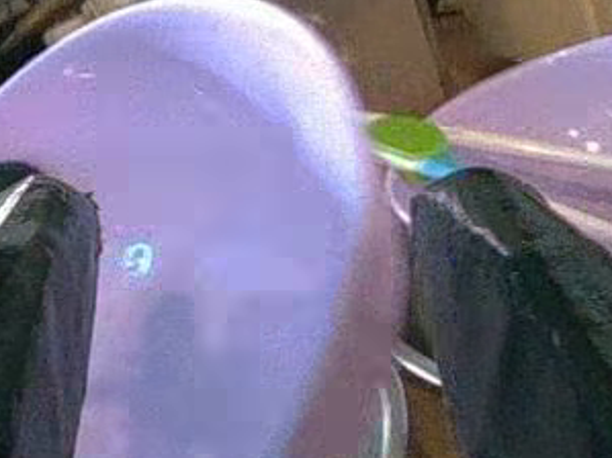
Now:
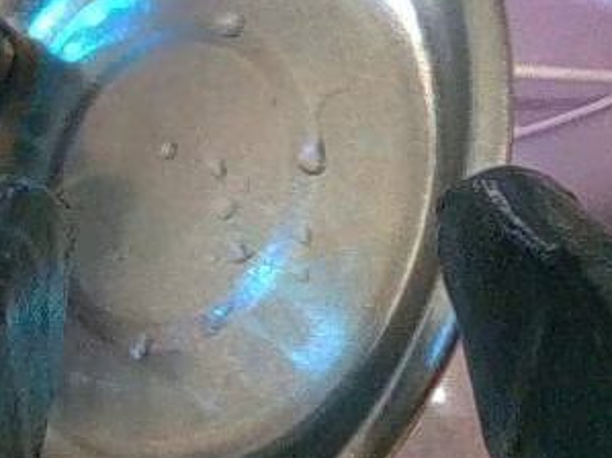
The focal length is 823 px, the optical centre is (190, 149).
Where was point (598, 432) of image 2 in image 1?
on the gripper
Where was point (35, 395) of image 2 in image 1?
on the gripper
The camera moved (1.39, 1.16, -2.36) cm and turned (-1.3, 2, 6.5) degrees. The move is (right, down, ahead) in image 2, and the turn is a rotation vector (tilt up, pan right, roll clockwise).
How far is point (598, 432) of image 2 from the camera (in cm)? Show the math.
Same point in image 1: it moves with the camera, so can't triangulate
Depth by eye ≈ 6.5 cm
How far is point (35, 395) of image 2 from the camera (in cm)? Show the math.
Same point in image 1: it moves with the camera, so can't triangulate
Depth by eye ≈ 8.3 cm
